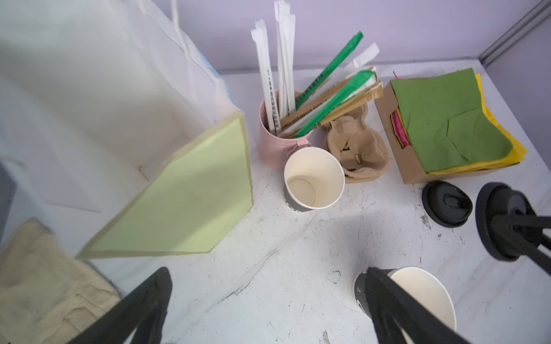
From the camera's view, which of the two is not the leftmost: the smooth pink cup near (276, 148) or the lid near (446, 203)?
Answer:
the lid
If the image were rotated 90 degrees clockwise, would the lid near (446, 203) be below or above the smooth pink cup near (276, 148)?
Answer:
below
